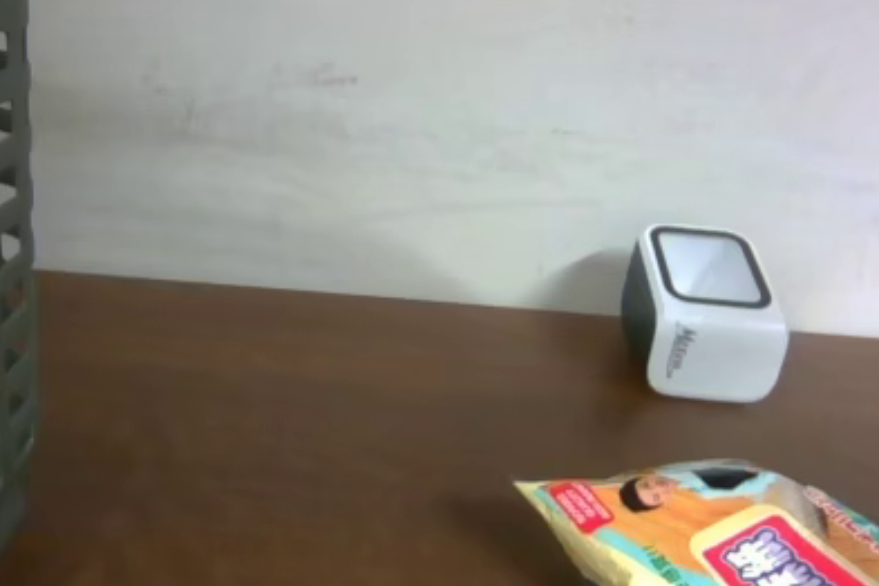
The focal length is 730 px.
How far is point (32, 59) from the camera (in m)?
0.55
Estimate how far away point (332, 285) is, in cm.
63.1
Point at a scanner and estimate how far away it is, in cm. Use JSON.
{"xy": [705, 312], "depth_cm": 48.9}
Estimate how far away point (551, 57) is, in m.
0.53
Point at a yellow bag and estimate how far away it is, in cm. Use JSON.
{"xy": [754, 584], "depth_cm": 29.7}
